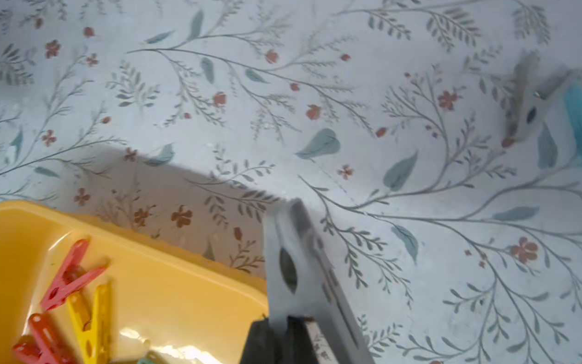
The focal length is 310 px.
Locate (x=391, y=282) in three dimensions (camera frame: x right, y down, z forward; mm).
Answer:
(70, 65, 225)

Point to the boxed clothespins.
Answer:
(93, 354)

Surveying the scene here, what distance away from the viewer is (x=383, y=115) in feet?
0.77

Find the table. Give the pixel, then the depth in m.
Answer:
(175,38), 0.261 m

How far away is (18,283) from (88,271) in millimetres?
52

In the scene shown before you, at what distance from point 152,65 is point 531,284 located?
32.5 cm

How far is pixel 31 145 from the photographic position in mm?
273

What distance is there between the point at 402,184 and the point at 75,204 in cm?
27.1

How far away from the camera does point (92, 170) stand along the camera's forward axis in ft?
0.86

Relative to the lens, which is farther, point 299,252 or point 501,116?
point 501,116

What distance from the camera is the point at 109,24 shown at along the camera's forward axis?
0.892ft

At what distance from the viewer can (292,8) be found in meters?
0.25

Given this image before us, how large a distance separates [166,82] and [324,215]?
17.0 cm

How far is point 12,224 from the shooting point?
0.21 m

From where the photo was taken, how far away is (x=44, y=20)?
28.1 cm

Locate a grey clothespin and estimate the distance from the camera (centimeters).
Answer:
[310, 296], 8.5 centimeters

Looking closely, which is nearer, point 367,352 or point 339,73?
point 367,352

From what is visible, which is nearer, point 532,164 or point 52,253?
point 532,164

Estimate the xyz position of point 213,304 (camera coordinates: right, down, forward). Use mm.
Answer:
(-59, 85, 236)

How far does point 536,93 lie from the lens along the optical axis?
21.5 centimetres
